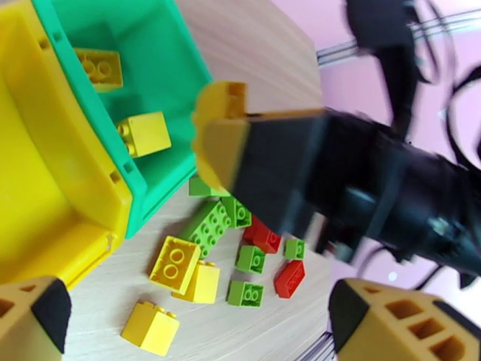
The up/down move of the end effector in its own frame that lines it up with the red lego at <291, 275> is 28.2cm down.
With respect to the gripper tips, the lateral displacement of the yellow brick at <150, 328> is 4.2cm to the left.
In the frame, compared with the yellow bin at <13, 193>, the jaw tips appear lower.
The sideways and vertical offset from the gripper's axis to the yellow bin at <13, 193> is 13.6cm to the left and 3.5cm down.
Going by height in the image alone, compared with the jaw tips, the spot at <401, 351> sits lower.
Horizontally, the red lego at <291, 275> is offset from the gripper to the right.
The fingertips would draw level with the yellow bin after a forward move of 10.0cm.
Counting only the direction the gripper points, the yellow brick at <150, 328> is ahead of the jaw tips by 7.4cm.
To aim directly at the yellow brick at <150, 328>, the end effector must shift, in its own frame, down.
